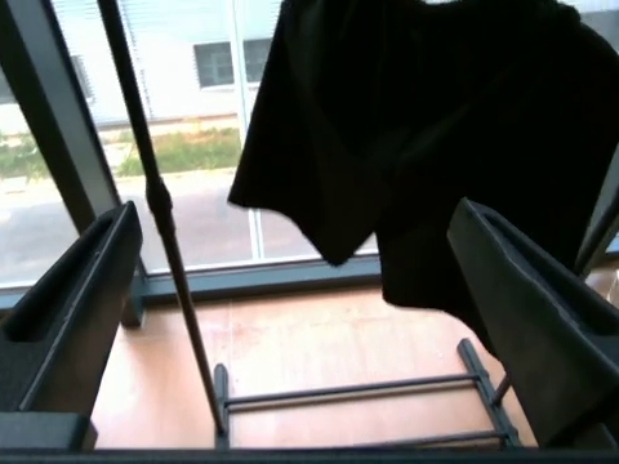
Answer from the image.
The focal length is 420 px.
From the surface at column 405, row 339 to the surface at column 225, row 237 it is 0.71 metres.
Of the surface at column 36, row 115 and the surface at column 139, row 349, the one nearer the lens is the surface at column 36, row 115.
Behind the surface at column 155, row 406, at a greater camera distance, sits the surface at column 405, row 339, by 0.20 metres.
